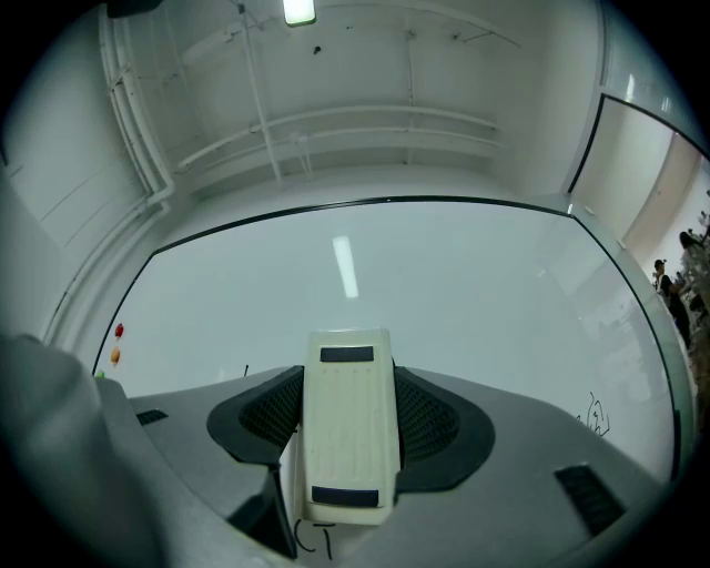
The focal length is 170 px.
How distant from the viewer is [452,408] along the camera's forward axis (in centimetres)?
4.7

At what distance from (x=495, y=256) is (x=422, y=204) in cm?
14.3

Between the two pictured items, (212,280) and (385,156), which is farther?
(385,156)

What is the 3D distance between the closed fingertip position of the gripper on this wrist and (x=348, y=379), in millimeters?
22

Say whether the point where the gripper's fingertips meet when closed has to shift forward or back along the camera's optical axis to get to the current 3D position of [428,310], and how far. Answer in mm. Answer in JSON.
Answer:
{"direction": "forward", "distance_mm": 33}

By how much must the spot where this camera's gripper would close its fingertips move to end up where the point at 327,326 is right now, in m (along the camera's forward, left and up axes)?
(0.037, 0.015, 0.017)

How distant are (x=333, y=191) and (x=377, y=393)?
1422mm

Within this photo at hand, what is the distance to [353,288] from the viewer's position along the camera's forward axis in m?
0.16

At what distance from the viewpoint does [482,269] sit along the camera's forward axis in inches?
6.33

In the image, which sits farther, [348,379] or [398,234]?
[398,234]

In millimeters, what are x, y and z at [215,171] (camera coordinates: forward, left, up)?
(1359, 1559, 1299)

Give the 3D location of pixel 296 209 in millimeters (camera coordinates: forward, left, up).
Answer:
(280, 102, 139)

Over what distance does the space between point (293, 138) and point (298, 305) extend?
1605 mm

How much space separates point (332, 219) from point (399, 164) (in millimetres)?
1931

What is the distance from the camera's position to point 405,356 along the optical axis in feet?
0.39

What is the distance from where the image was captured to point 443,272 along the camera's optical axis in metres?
0.16

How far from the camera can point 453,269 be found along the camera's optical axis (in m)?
0.17

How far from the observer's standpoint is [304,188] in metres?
1.34

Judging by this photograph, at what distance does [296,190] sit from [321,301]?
152.1cm

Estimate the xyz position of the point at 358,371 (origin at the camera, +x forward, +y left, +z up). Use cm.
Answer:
(8.8, -0.3, -4.8)

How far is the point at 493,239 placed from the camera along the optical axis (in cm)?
19.0

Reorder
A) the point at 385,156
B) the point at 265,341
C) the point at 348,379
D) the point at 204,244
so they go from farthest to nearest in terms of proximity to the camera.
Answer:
1. the point at 385,156
2. the point at 204,244
3. the point at 265,341
4. the point at 348,379

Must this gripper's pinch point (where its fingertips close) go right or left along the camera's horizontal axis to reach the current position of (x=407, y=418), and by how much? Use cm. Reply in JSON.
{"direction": "right", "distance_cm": 3.4}

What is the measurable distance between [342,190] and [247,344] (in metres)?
1.38

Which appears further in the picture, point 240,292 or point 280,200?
point 280,200

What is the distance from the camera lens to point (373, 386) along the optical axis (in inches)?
3.22

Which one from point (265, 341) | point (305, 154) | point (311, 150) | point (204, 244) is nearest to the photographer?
point (265, 341)
